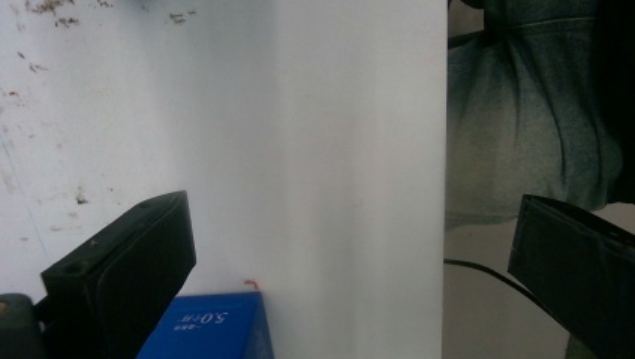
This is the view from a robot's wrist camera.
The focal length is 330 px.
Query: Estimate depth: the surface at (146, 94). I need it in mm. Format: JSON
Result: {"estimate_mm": 209}
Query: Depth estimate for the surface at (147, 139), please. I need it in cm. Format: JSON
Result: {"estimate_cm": 21.7}
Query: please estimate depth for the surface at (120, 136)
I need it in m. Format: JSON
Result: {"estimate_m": 0.217}
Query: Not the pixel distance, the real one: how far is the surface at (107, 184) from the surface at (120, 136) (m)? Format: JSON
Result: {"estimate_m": 0.037}
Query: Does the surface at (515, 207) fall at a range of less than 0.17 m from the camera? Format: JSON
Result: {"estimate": false}
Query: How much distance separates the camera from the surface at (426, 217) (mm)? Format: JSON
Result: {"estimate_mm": 232}
